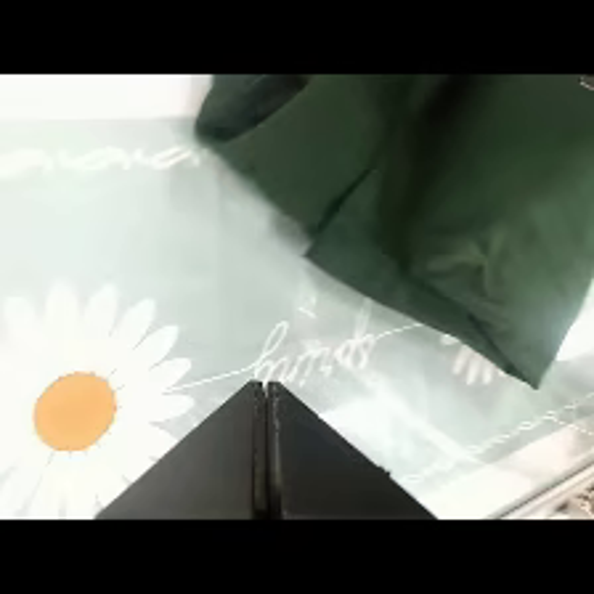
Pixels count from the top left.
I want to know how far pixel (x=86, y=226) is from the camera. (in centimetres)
~27.6 centimetres
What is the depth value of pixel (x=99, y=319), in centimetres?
~28.7 centimetres
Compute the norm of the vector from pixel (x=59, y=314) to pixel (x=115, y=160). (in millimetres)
~71 millimetres
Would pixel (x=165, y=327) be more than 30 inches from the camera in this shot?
No
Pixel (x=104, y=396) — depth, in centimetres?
~29.5 centimetres
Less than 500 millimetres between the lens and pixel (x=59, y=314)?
Yes
